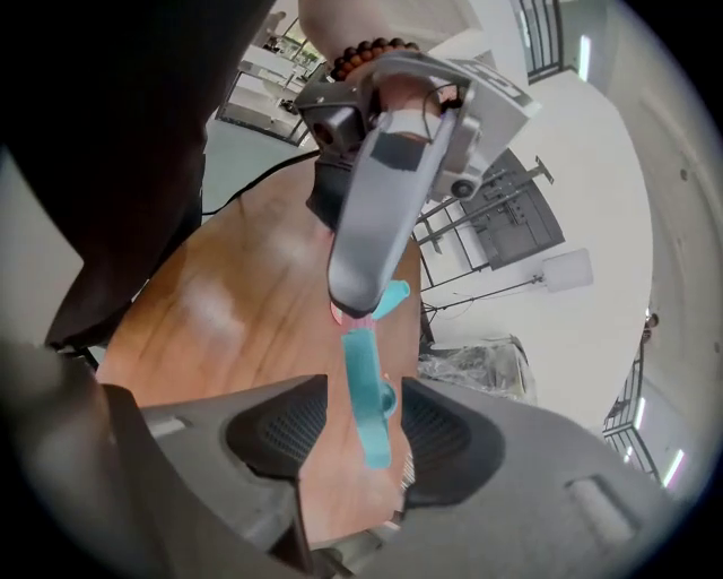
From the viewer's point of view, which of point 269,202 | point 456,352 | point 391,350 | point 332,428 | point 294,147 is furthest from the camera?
point 294,147

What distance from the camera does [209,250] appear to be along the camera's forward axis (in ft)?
0.649

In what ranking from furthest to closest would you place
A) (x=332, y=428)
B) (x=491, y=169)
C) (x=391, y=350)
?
1. (x=491, y=169)
2. (x=391, y=350)
3. (x=332, y=428)

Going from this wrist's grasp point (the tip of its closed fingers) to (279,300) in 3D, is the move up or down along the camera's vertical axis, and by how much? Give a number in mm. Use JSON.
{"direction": "up", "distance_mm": 35}

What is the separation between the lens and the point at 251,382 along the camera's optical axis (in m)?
0.187

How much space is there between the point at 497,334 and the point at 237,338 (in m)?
1.748

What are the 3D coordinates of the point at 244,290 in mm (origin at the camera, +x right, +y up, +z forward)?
(-174, -1, 221)

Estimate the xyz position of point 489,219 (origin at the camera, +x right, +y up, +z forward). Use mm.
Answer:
(1016, 558, 1144)

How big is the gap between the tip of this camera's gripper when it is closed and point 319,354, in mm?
188

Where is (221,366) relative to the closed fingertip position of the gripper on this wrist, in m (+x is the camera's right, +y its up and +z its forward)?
(-0.172, -0.046, 0.062)

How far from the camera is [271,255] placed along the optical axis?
0.267 m

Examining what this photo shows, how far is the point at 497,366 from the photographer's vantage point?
452 mm

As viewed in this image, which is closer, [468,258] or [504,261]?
[504,261]

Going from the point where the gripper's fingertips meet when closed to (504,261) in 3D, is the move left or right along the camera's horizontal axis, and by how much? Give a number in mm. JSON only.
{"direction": "right", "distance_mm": 1126}

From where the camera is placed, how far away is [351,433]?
258mm

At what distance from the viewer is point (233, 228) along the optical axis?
0.231 metres

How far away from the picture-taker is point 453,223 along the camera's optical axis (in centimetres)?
125.8

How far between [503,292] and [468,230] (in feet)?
2.053

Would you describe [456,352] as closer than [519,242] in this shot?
Yes

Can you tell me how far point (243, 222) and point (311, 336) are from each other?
228 millimetres

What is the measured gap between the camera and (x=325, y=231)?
14.56 inches

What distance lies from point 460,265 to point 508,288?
0.476 m

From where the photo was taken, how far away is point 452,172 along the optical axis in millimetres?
110

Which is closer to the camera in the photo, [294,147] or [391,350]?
[391,350]

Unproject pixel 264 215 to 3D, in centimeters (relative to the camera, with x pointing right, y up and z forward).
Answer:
(-18.3, 13.7, 27.7)

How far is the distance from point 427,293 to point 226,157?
2.223 metres

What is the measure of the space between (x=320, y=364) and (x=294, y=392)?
227 mm
